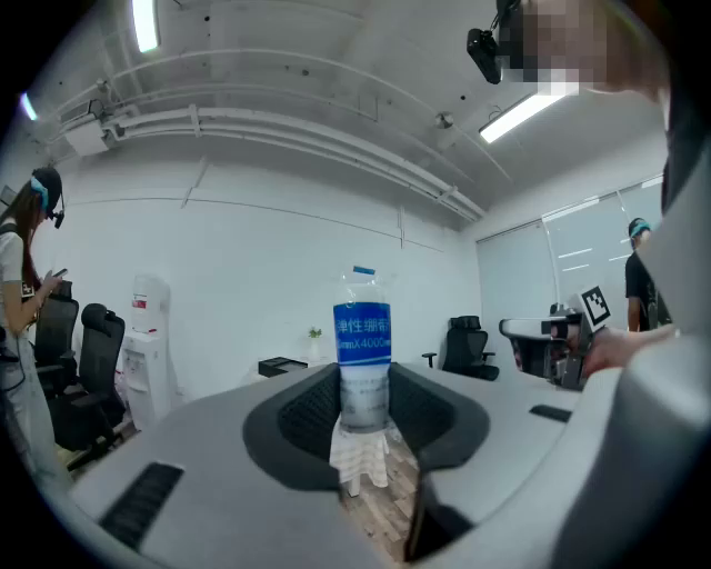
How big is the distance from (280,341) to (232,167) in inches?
75.28

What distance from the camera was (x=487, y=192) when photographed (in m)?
2.181

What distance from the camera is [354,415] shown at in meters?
0.094

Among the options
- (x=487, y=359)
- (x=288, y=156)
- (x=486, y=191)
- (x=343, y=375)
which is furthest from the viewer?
(x=486, y=191)

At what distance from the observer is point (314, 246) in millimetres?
1624

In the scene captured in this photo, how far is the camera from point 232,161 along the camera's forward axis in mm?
1360

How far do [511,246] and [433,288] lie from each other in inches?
52.00

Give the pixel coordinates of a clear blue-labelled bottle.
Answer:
[362,333]

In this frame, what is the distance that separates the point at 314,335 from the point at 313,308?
28.0 centimetres

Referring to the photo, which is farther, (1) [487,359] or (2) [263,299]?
(1) [487,359]

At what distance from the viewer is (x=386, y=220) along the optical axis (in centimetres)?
205.1

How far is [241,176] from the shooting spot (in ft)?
4.575

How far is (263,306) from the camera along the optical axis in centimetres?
135.5

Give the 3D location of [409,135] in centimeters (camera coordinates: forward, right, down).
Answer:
(160.6, 62.6, -181.7)

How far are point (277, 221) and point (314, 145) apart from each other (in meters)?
0.843

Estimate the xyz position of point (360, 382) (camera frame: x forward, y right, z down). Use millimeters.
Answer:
(97, 2, 63)

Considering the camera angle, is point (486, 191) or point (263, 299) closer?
point (263, 299)

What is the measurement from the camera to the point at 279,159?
159.0cm
